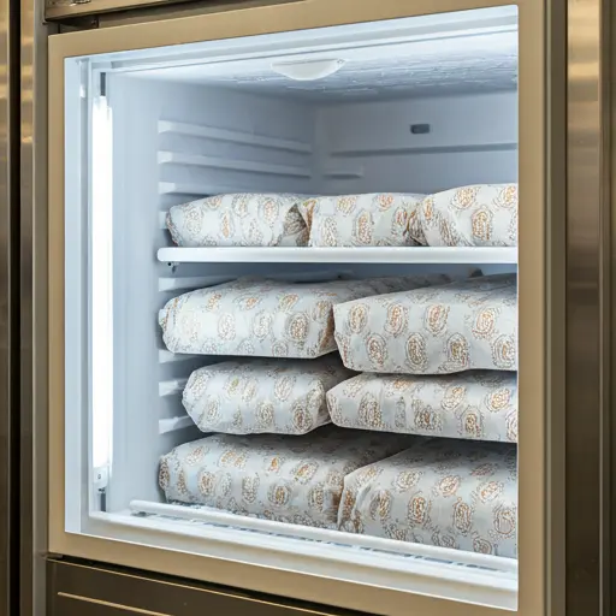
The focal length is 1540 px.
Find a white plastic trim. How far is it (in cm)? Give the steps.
Pixel: (321, 557)
Edge pixels: (90, 517), (516, 590)
Apparent size = sqrt((516 - 90)^2 + (590 - 517)^2) = 432 px
Real size: about 57.0 cm
Distance = focal length * real size / apparent size = 1540 * 57.0 / 432 = 203.2 cm
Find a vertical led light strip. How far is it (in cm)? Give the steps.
Pixel: (101, 290)
Edge pixels: (101, 95), (101, 489)
Apparent size = 489 - 95 = 394 px
Real size: about 58.0 cm
Distance = focal length * real size / apparent size = 1540 * 58.0 / 394 = 226.7 cm
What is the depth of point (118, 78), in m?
2.278
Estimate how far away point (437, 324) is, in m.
2.124
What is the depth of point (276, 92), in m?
2.403
